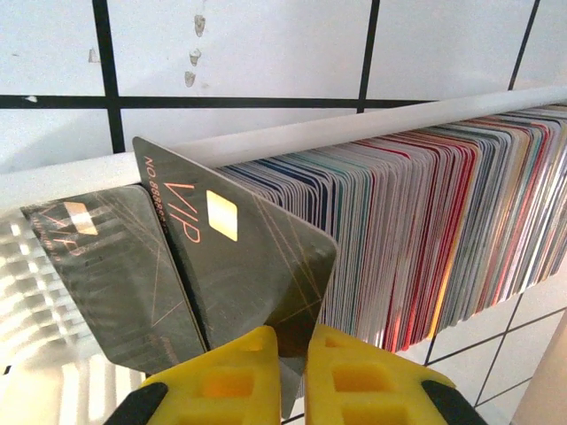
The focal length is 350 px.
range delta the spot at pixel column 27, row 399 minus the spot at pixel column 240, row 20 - 2.2 cm.
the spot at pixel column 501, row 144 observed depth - 11.8 cm.
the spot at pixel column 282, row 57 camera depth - 13.1 cm.
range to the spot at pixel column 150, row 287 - 10.7 cm.
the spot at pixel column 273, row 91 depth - 13.5 cm.
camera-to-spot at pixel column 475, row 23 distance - 16.3 cm.
